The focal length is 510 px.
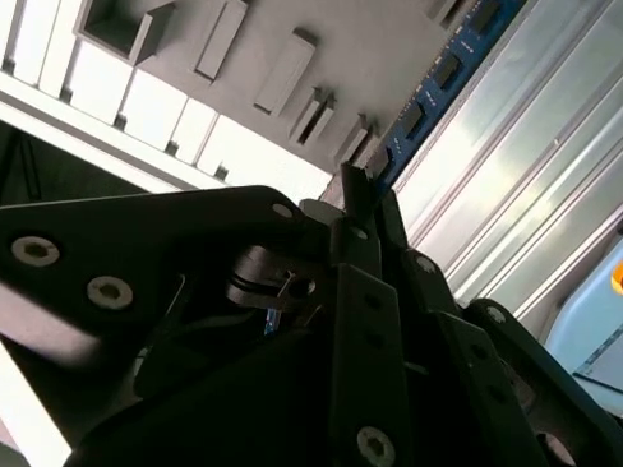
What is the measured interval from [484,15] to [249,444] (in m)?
0.13

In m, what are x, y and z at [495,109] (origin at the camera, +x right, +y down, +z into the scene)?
(0.127, -0.086, 0.344)

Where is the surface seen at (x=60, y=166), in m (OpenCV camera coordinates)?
(-0.635, -0.170, 1.291)

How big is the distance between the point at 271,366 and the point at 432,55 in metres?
0.29

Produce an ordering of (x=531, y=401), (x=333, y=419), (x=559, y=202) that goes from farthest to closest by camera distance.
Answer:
1. (x=559, y=202)
2. (x=531, y=401)
3. (x=333, y=419)

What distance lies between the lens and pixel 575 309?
1.265ft

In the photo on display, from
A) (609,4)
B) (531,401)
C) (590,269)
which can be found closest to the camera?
(531,401)

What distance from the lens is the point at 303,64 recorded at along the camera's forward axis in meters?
0.32

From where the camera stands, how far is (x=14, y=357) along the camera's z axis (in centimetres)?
7.0

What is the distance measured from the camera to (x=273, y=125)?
0.35 metres

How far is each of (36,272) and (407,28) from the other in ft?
0.97

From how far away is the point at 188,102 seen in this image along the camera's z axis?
356 mm

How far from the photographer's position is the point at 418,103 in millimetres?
152

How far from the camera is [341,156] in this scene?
0.34 metres

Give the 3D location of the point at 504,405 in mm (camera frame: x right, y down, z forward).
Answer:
(32, 28, 82)

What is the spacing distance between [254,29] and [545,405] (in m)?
0.29

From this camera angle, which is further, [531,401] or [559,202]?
[559,202]

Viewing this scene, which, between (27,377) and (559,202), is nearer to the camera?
(27,377)

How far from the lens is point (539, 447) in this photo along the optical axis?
0.08m

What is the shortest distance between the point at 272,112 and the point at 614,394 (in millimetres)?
380

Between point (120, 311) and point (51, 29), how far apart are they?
1.099ft

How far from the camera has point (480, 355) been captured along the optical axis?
0.09 metres

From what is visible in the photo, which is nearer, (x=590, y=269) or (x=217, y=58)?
(x=217, y=58)
